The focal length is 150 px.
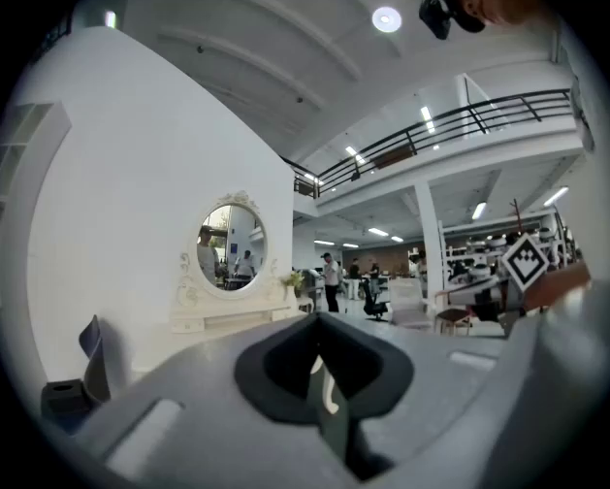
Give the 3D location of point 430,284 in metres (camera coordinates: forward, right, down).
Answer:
(1.918, 2.054, 0.681)

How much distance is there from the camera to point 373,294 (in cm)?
362.8

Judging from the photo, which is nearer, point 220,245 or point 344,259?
point 220,245

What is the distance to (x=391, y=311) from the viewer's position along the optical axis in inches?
69.78

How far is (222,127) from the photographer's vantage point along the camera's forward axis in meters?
0.923

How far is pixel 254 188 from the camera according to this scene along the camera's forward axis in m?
1.154

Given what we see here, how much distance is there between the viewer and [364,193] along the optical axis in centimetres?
290.0

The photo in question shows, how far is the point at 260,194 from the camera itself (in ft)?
3.917

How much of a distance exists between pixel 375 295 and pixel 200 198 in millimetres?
4141

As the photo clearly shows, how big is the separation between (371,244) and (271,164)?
530.7 cm

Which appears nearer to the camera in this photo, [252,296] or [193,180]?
[193,180]

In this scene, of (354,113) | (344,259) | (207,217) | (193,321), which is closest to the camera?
(193,321)

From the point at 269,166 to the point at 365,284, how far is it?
338.8 cm

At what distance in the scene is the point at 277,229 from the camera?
4.252ft

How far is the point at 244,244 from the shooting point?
3.722 ft

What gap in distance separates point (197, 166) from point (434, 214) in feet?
10.279

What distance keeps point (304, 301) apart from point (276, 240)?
8.788 feet

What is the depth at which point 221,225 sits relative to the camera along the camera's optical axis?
3.389 feet

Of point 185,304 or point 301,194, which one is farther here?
point 301,194

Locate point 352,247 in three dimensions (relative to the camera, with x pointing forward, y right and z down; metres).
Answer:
(5.462, 1.828, 0.135)

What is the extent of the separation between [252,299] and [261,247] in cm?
41.6

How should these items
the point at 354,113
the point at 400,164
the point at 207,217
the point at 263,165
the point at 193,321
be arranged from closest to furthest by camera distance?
the point at 193,321 < the point at 207,217 < the point at 263,165 < the point at 400,164 < the point at 354,113

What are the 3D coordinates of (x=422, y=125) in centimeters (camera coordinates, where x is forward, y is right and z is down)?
(201.8, 245.8, -252.2)
